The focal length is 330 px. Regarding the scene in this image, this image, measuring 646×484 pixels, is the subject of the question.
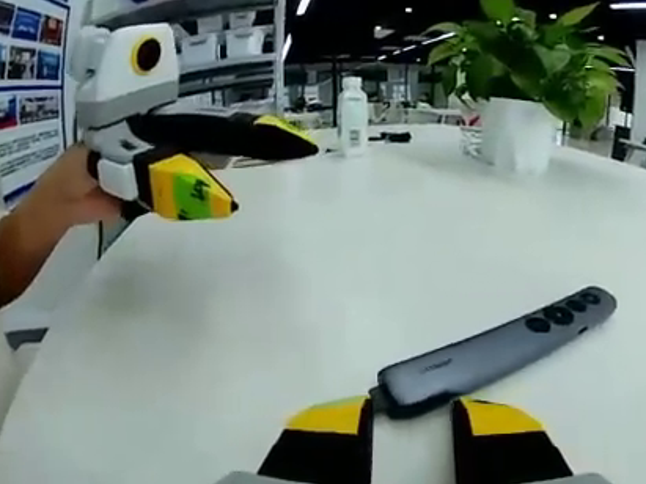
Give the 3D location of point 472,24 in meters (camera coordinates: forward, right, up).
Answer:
(0.445, 0.234, 0.390)

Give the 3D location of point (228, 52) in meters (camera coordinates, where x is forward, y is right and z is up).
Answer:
(1.987, -0.736, 1.298)

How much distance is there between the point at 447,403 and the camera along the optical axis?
0.379 ft

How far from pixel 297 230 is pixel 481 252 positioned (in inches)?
6.56

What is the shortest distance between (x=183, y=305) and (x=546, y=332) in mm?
216

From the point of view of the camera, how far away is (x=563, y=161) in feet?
2.09

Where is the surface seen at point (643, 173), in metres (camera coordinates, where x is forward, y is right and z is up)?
(0.550, 0.823, 0.200)

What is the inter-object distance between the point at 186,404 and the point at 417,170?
19.36 inches

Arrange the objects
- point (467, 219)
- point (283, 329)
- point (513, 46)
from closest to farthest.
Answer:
point (283, 329) < point (467, 219) < point (513, 46)

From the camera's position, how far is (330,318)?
0.597ft

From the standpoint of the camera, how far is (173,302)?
0.21m

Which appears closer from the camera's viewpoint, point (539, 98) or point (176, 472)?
point (176, 472)

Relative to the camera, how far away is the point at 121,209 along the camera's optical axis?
206mm

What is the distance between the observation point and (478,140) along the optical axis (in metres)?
0.60

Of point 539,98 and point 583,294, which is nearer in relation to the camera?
point 583,294

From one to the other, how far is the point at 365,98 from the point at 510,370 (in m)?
0.63

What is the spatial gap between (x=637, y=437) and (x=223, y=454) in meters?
0.17

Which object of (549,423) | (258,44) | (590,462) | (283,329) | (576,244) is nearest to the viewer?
(590,462)

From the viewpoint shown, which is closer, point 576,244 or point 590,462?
point 590,462

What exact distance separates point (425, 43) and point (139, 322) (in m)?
6.06

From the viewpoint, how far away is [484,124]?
540mm

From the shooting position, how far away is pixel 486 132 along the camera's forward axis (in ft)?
1.77

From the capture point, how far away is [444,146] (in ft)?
2.62
